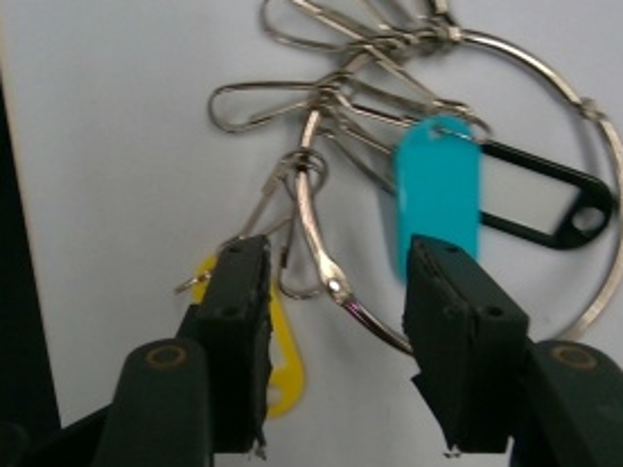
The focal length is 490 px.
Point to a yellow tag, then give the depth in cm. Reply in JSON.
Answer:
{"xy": [287, 373], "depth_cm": 13.7}

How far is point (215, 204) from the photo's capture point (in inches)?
5.44

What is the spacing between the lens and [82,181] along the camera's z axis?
0.138 metres

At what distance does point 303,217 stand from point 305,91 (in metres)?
0.036

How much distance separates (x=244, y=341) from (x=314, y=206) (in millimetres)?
70

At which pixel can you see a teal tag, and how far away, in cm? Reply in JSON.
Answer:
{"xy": [434, 181], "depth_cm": 12.5}

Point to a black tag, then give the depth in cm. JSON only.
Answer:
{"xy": [545, 197], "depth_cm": 13.7}

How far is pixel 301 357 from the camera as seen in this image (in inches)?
5.47

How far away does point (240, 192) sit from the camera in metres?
0.138

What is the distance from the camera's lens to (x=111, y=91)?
0.452ft

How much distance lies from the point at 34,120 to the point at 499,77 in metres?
0.131

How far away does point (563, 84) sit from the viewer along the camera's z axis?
135 mm

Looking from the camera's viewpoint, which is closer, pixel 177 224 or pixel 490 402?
pixel 490 402

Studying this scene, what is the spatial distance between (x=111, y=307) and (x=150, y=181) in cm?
3.8

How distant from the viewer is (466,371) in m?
0.072

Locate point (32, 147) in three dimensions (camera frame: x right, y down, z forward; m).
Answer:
(-0.080, -0.024, 0.138)

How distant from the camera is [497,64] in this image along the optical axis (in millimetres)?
137

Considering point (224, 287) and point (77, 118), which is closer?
point (224, 287)

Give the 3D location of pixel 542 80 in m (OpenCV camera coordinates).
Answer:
(0.063, -0.042, 0.137)

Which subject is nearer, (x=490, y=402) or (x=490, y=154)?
(x=490, y=402)
